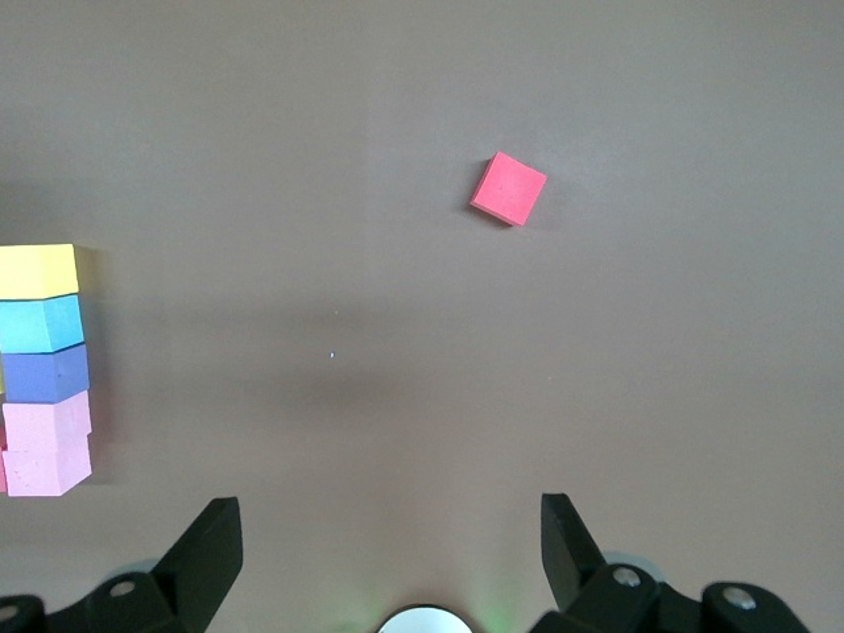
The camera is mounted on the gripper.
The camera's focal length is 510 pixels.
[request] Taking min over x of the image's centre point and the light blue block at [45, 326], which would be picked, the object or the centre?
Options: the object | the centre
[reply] the object
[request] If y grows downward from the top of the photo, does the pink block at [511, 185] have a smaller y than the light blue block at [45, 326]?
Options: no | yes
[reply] yes
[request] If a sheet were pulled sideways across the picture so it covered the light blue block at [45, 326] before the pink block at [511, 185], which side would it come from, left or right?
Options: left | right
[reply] left
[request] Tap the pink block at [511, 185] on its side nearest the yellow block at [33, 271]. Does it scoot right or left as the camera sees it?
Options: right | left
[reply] right
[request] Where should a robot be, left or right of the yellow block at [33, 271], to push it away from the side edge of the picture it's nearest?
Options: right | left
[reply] left
